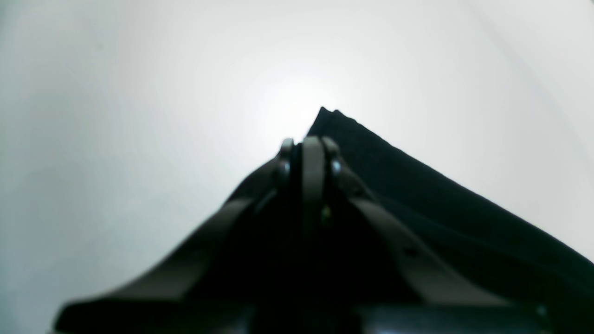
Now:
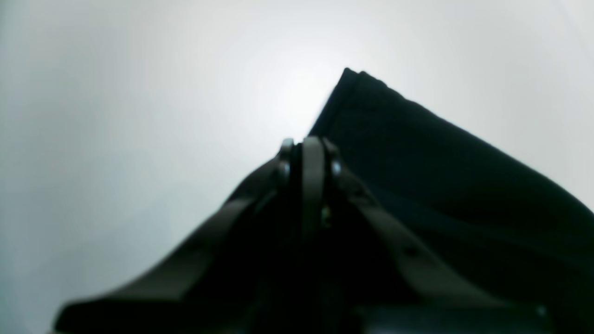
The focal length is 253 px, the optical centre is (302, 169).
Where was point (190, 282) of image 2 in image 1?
on the gripper
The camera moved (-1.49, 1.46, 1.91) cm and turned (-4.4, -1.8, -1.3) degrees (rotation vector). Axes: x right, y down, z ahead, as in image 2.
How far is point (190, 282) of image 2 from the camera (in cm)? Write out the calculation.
In image 1: it moves with the camera, so can't triangulate
Depth by eye ~ 5.3 cm
